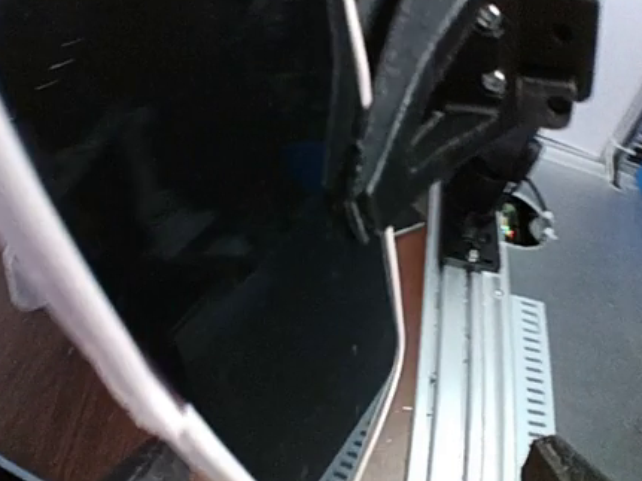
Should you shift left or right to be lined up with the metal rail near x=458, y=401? Right.
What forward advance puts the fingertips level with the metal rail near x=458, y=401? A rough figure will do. 9 inches.
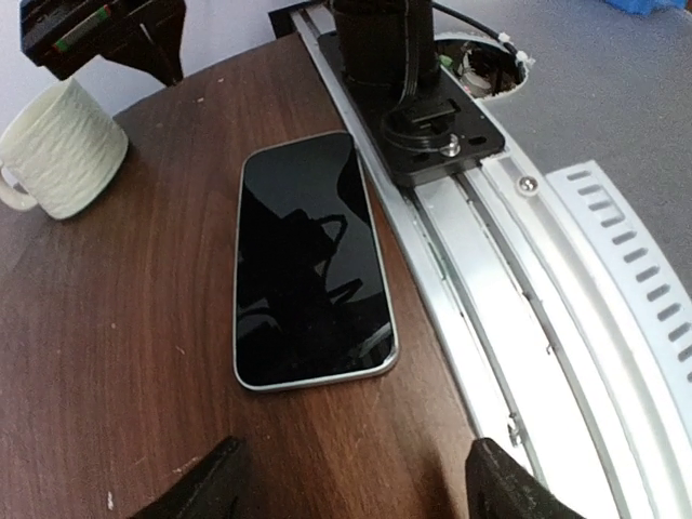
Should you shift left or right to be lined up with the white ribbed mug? Left.
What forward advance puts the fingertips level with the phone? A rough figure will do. 4 inches.
